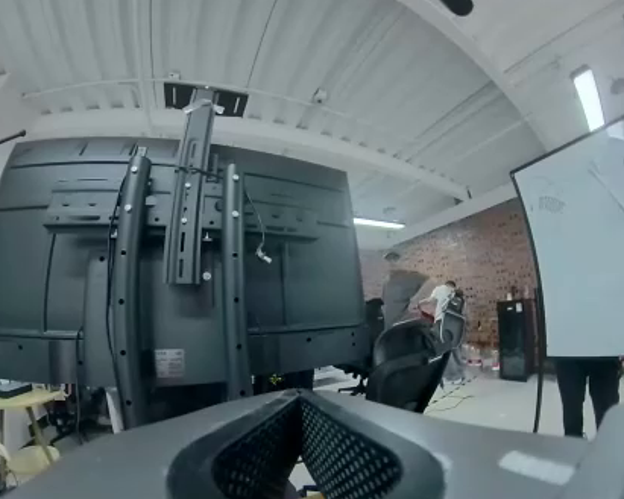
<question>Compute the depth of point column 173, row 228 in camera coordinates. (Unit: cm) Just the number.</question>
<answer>42.3</answer>
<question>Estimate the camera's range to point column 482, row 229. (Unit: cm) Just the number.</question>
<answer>290.1</answer>
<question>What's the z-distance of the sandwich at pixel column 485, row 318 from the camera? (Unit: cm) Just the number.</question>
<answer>Not in frame.</answer>
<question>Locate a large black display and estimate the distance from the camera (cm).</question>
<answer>column 169, row 322, 41.0 cm</answer>
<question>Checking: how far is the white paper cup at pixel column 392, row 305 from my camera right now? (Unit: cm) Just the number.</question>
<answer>Not in this picture.</answer>
